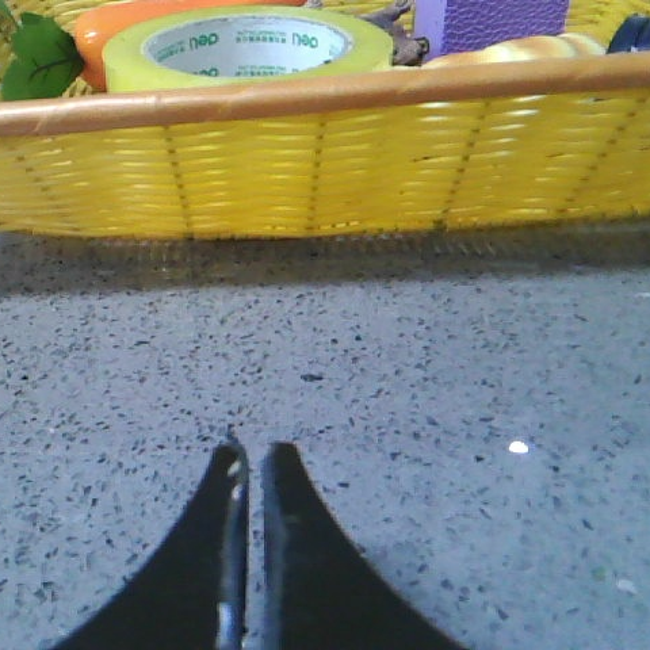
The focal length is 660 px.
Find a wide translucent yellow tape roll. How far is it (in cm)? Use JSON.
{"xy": [249, 46], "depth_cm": 30.0}
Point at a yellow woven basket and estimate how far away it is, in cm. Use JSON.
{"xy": [256, 168], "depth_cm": 20.8}
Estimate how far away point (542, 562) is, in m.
0.149
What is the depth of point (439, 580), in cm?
14.7
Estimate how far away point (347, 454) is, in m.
0.174
